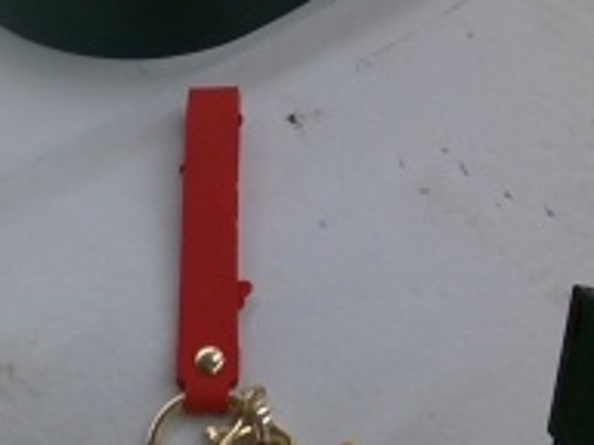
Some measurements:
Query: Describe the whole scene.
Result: A red strap with a rivet near its lower end lies on a whitish surface that has small dark marks and scuffs. A ring and other gold-coloured metal parts are attached at the bottom of the strap and run out of the frame. Dark objects are partly visible at the top left and on the right edge.
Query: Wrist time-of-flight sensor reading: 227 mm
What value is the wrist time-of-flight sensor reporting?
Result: The wrist time-of-flight sensor is reporting 227 mm.
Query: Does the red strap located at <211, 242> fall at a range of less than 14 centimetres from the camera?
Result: no
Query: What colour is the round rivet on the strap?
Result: The rivet is gold.
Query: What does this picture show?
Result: It shows a keychain with a strap and metal fittings lying on a pale, marked surface, with dark objects partly in view at the edges.
